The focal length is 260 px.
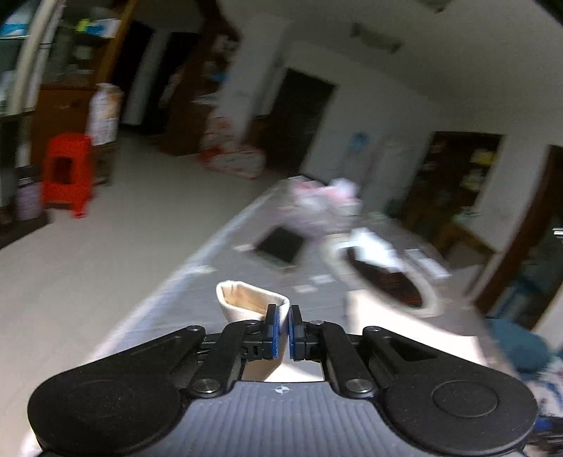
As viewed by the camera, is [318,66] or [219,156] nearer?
[219,156]

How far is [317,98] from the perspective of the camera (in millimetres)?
4256

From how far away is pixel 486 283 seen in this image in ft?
6.71

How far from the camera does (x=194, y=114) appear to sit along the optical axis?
3337mm

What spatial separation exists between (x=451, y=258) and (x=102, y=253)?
348.8 centimetres

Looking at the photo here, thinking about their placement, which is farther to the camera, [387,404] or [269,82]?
[269,82]

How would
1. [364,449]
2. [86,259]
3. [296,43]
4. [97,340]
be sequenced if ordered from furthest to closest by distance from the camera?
1. [296,43]
2. [86,259]
3. [97,340]
4. [364,449]

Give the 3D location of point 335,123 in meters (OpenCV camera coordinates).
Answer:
(0.963, -2.291, 4.415)

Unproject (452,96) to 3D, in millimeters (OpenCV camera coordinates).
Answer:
(2842, -2532, 3169)

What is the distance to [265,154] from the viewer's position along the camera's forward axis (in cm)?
463.8

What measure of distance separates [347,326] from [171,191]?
2359 mm

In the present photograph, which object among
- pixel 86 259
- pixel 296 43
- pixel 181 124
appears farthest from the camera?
pixel 296 43

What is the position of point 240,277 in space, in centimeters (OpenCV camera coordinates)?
(-6.1, 4.2, 36.4)

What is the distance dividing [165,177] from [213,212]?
2.836 ft

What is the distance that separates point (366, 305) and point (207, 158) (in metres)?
3.50

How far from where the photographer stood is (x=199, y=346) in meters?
0.09

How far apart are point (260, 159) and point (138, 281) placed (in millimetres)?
2701

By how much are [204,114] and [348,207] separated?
3.61 m

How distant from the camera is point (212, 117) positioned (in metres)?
3.77

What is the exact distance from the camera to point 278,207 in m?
0.72

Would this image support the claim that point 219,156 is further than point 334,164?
No

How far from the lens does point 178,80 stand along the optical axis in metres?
2.94

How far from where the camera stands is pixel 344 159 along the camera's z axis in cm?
466.2
